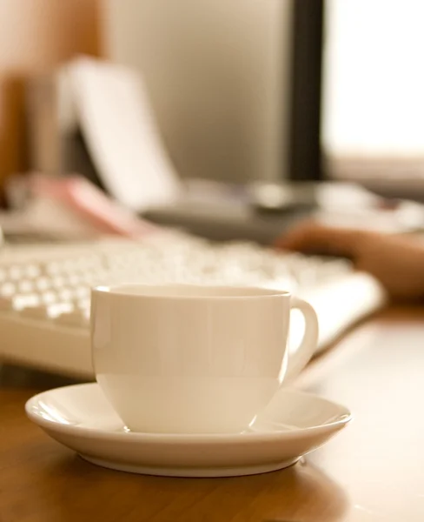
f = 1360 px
Which object, the cup handle or the white saucer, has more distance to the camera? Answer in JSON. -> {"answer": "cup handle"}
The white coffee cup and the saucer rim: which is the larger item? Answer in JSON. -> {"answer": "saucer rim"}
Estimate how far from the lens the blurred paper at <122, 134> is. I need it in m. Answer in JSON. -> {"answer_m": 1.663}
Could you tell me how long the white saucer is in the real world, in m? Answer in JSON. -> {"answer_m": 0.131}
Estimate the camera's range to the saucer rim. I need it in m. Answer in JSON. -> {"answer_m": 0.561}
